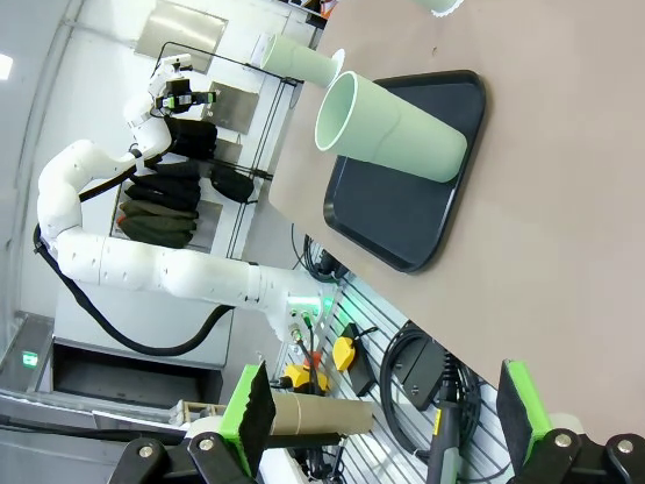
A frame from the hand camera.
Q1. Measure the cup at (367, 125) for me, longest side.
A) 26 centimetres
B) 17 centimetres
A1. B) 17 centimetres

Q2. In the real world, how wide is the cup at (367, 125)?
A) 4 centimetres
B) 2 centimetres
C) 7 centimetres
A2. C) 7 centimetres

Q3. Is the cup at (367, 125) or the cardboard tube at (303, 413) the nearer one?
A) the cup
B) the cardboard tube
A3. A) the cup

